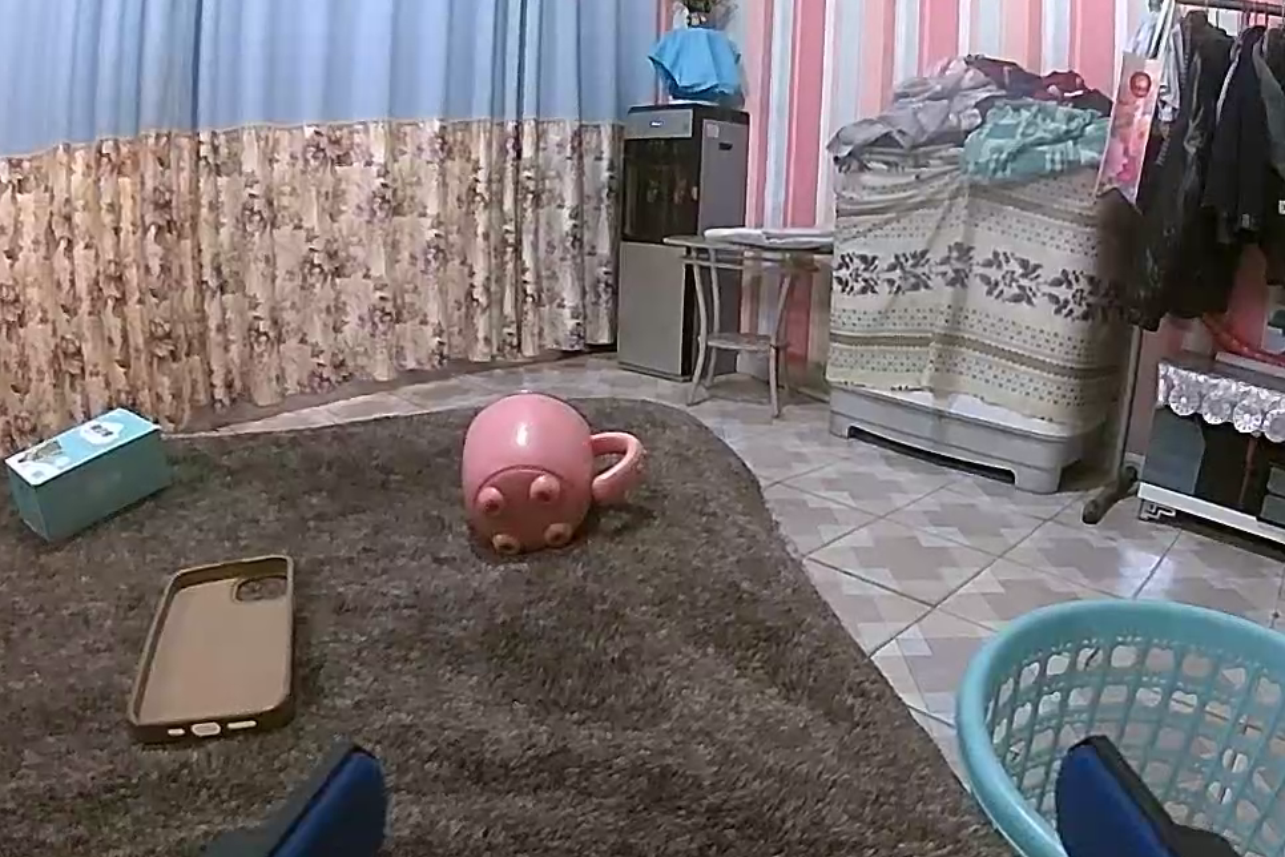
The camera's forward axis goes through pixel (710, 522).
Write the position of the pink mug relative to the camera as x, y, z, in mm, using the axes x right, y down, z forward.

-99, -9, 427

